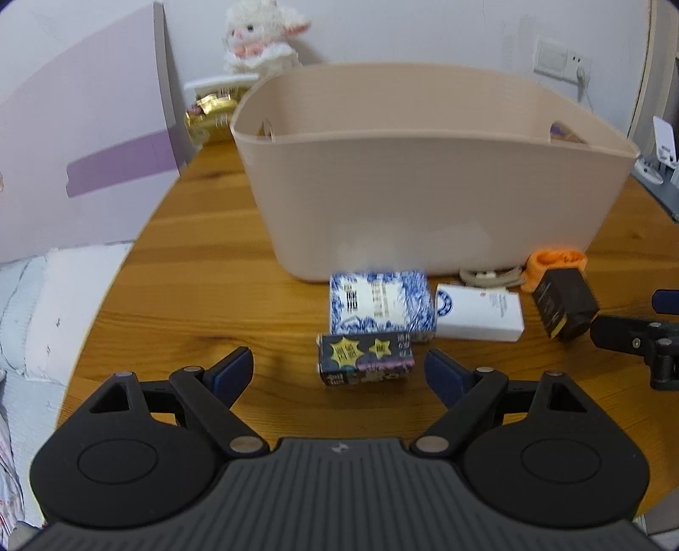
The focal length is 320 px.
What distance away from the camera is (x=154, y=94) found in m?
0.474

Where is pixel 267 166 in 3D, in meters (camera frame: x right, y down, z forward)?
(-0.037, -0.056, 0.150)

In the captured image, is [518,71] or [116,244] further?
[116,244]

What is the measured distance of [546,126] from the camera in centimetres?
26.4

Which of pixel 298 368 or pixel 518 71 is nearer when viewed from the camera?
pixel 298 368

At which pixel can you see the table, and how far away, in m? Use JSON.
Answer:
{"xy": [211, 271], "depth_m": 0.252}

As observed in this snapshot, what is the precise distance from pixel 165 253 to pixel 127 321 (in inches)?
3.19

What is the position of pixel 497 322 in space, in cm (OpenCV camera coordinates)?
(10.0, 2.9, 18.4)

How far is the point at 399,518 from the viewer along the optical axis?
0.131 feet

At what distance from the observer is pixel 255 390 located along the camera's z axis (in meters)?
0.181

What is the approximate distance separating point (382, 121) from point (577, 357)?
0.293 metres

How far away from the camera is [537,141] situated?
0.429 feet

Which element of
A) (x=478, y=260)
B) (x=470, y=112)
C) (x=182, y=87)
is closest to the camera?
(x=478, y=260)

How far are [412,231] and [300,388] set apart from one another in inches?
4.50

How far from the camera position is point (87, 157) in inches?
21.07

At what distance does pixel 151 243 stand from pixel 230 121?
234 millimetres

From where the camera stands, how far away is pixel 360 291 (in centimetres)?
19.8

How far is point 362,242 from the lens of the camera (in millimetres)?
189
